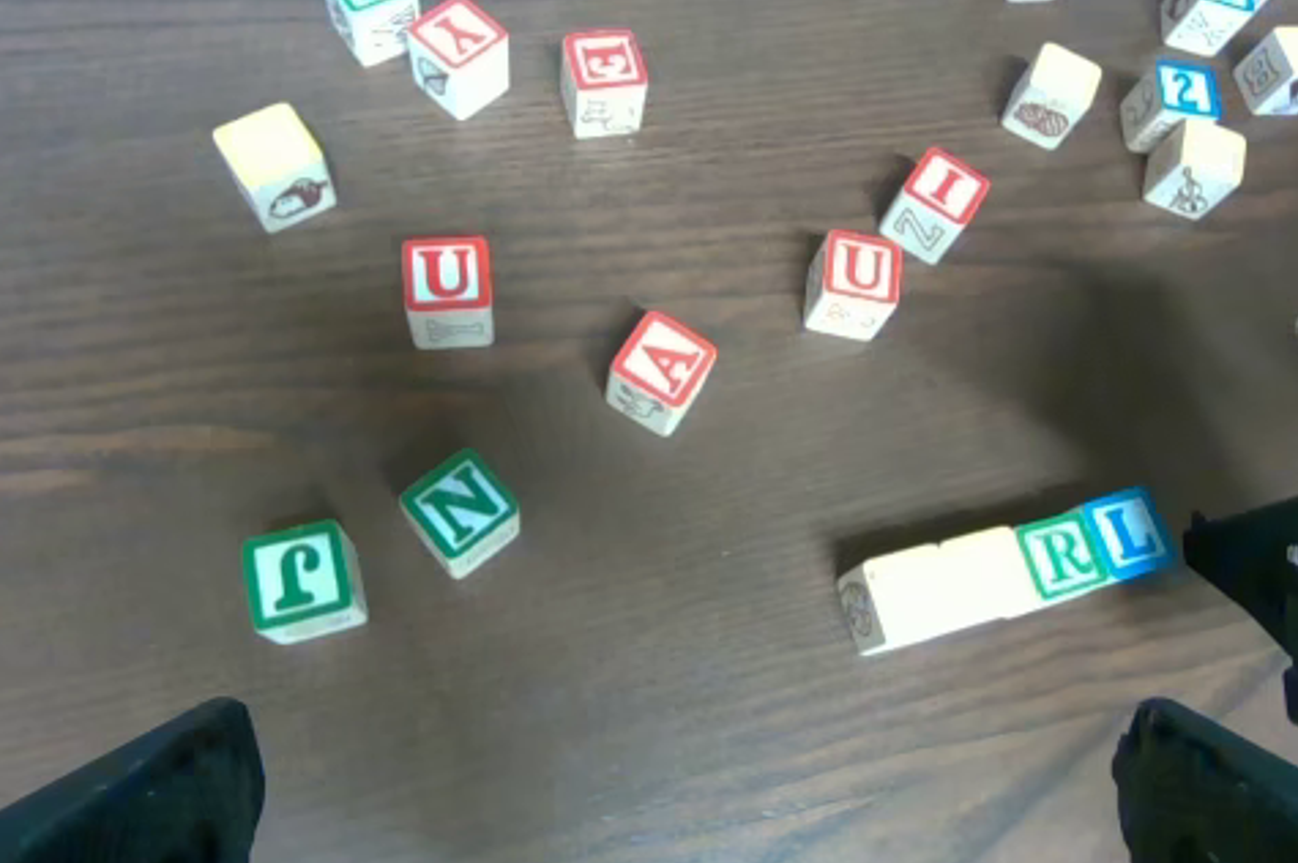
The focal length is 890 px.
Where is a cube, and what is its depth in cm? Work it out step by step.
Location: (271, 151)
Opposite edges: (242, 185), (316, 144)
Span in the image = sqrt((316 - 242)^2 + (185 - 144)^2) = 85 px
Real span: about 3.0 cm
Distance = focal length * real span / span in the image = 890 * 3.0 / 85 = 31.4 cm
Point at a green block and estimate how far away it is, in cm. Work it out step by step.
Location: (460, 503)
Opposite edges: (424, 543), (499, 484)
Span in the image = sqrt((499 - 424)^2 + (543 - 484)^2) = 95 px
Real span: about 3.0 cm
Distance = focal length * real span / span in the image = 890 * 3.0 / 95 = 28.1 cm
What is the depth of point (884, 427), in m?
0.358
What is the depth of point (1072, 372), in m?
0.383
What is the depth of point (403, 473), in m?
0.319
